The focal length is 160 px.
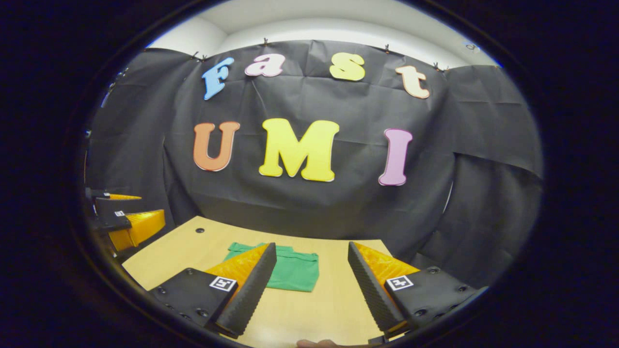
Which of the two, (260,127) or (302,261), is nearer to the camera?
(302,261)

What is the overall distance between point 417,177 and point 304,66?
0.927 meters

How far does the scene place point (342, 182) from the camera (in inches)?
27.98

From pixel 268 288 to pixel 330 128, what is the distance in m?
0.783

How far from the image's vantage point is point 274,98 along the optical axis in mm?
695

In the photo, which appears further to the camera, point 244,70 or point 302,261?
point 244,70

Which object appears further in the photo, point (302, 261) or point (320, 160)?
point (320, 160)

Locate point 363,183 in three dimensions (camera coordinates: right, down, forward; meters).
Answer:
(0.253, 0.049, 0.701)

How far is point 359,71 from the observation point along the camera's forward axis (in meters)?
0.675

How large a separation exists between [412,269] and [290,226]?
74.6cm

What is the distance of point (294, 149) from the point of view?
711 millimetres

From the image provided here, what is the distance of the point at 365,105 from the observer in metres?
0.685

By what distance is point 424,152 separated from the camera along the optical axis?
664 mm

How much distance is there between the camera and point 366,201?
715 millimetres

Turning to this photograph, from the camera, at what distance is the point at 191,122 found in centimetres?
71.1

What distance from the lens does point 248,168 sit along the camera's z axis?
72.7 centimetres

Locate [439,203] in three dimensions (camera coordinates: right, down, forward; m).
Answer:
(0.783, 0.195, 0.672)

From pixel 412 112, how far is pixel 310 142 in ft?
2.007

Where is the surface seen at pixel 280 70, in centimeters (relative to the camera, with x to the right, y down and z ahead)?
(-16.2, -66.8, 68.2)

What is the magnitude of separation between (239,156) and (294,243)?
56.4cm

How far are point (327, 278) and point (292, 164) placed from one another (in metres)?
0.577
